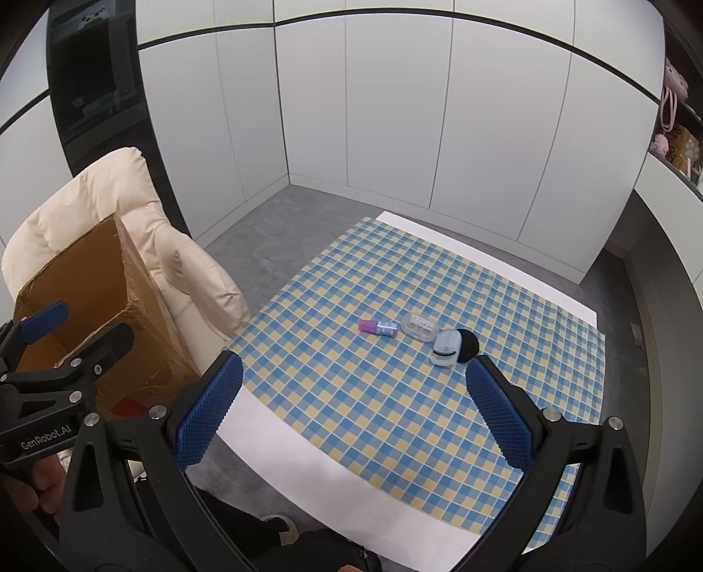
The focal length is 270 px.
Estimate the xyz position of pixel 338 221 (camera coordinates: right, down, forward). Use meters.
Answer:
(-0.073, -0.286, 1.360)

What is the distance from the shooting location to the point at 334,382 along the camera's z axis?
1.125 feet

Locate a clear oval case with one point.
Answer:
(421, 326)

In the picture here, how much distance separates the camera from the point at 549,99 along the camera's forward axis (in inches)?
25.35

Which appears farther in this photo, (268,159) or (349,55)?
(268,159)

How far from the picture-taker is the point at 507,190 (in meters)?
1.007

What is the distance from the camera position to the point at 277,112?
4.181 ft

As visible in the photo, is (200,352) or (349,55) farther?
(349,55)

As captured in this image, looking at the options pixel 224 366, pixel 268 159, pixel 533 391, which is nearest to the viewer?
pixel 224 366

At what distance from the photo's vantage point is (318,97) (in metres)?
1.142

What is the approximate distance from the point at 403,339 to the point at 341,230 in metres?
0.986

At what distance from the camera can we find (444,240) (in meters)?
0.541

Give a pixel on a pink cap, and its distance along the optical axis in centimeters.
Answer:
(379, 327), 38.2 centimeters

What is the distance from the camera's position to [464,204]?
1.178m

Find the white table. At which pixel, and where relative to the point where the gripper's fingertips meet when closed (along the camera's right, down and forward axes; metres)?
[303, 467], offset (-0.060, 0.191, 0.134)

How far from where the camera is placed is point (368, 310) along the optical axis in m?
0.424

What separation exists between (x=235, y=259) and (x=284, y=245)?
24.3cm

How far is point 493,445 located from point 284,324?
0.350 metres

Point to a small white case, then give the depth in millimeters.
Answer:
[446,348], 352 millimeters

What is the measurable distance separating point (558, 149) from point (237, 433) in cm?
129.2

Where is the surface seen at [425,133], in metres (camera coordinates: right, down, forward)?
(0.318, -0.632, 1.036)
